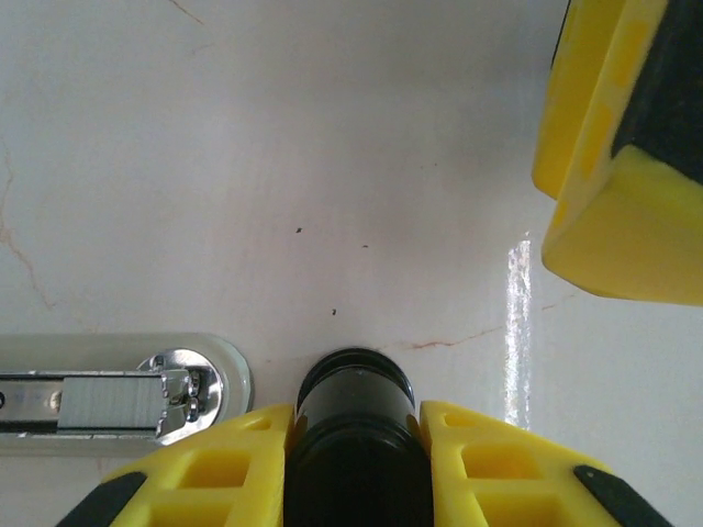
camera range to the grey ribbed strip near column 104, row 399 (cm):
10.5
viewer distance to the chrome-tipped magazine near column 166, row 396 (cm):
10.6
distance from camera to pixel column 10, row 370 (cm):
13.3
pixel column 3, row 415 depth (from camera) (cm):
10.5
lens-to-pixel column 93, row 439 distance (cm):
13.1
